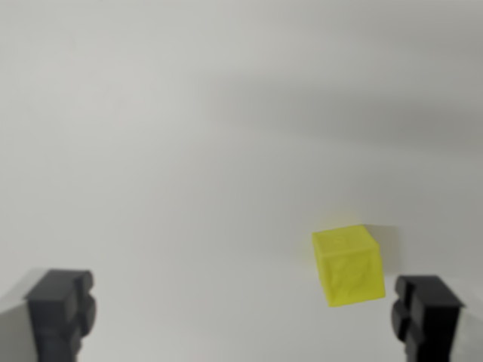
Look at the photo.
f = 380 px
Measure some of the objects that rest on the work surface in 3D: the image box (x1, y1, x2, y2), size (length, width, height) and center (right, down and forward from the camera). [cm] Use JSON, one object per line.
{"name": "yellow cube", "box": [312, 225, 385, 307], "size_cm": [5.7, 5.7, 5.4], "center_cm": [10.2, 8.0, 37.7]}

